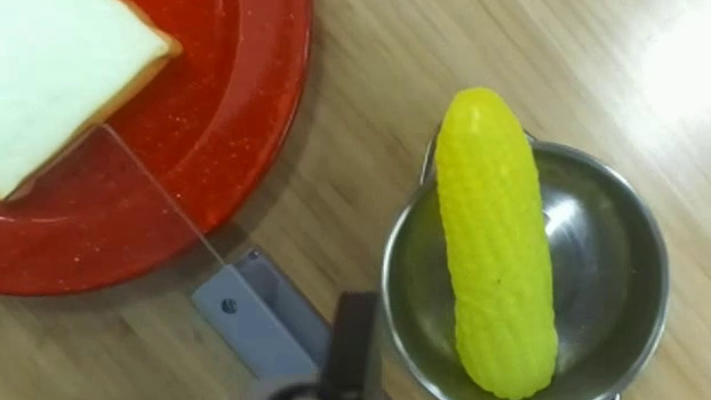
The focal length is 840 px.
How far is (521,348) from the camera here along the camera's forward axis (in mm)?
342

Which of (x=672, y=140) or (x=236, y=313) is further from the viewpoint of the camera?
(x=672, y=140)

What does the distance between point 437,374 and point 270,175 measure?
0.124 meters

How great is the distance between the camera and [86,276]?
15.69 inches

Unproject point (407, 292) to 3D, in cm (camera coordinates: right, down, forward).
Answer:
(2.3, 4.1, 37.1)

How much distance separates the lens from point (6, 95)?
395 millimetres

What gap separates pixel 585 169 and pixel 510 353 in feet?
0.275

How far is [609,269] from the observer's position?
378 mm

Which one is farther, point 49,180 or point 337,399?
point 49,180

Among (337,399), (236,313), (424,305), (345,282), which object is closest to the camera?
(337,399)

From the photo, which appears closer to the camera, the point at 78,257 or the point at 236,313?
the point at 236,313

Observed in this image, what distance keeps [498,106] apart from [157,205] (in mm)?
177

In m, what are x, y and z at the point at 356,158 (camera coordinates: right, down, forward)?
(0.001, -0.020, 0.398)

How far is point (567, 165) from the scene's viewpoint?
35.1 cm

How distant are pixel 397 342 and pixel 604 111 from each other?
144 millimetres

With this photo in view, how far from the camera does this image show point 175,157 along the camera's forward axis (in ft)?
1.327

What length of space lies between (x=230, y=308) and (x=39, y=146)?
0.121m

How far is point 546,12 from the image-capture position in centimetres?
37.9

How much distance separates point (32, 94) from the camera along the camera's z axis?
0.393 m

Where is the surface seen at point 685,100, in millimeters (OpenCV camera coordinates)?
(153, -47, 375)

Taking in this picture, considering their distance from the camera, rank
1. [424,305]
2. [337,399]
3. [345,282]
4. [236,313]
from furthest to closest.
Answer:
[345,282], [424,305], [236,313], [337,399]

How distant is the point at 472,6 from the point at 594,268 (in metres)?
0.134

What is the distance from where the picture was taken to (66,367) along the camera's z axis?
16.84 inches
